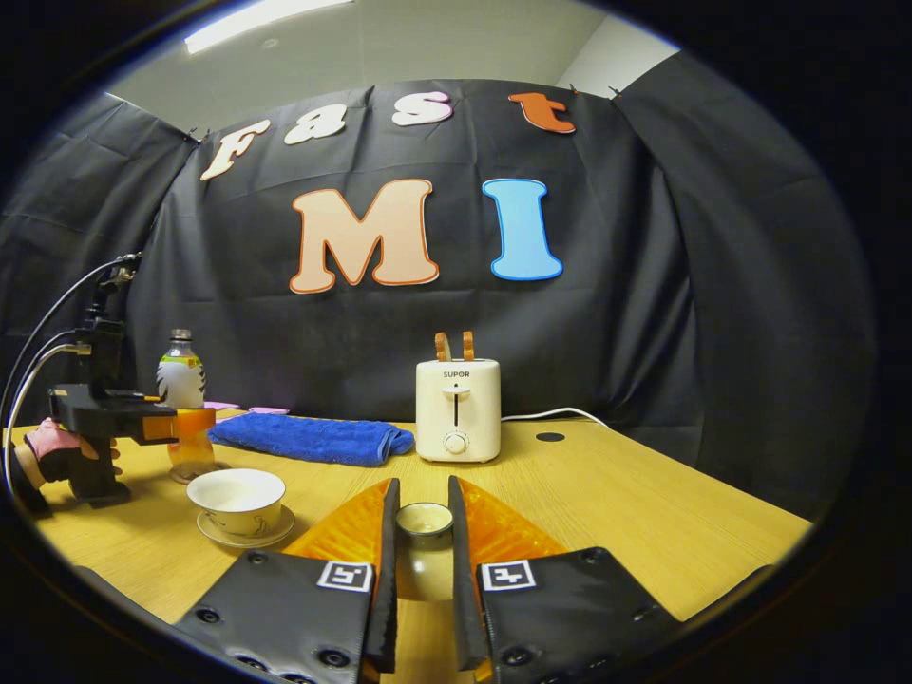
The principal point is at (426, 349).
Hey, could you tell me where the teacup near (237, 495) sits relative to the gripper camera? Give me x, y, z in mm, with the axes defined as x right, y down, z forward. (-169, 150, 205)
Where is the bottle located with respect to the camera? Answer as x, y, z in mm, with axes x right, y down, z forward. (-300, 32, 285)
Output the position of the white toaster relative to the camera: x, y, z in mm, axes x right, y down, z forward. (46, 56, 427)
